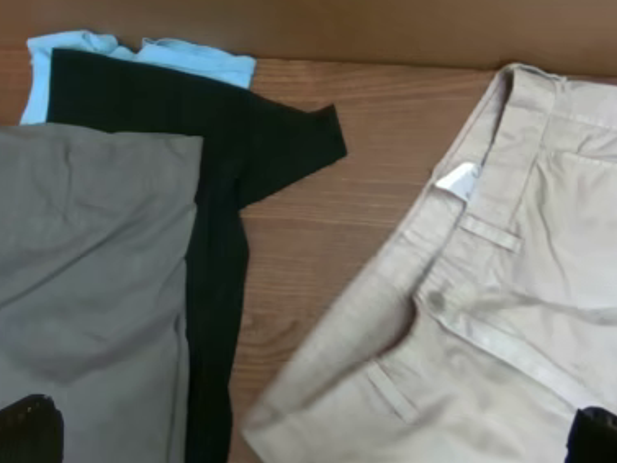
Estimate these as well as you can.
what depth is the spot at pixel (149, 400) at
No need to be exact. Say it as you would aloud. -> forty-one centimetres
How far is the spot at pixel (233, 190) from the spot at pixel (418, 386)? No need to be exact. Say it as you would aloud. -> twenty-three centimetres
Is the spot at pixel (373, 74) farther from the camera than the spot at pixel (418, 386), or is it the other way around? -> the spot at pixel (373, 74)
